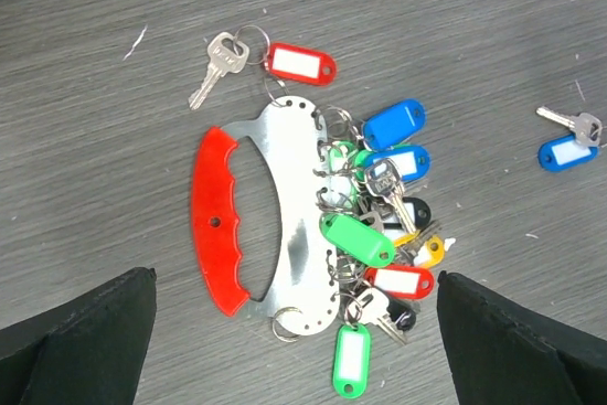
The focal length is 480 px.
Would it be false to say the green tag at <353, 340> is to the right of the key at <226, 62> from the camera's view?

no

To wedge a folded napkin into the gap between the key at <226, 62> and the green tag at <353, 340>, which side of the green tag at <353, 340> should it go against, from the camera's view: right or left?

left

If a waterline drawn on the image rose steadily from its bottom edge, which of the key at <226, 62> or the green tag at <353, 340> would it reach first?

the green tag

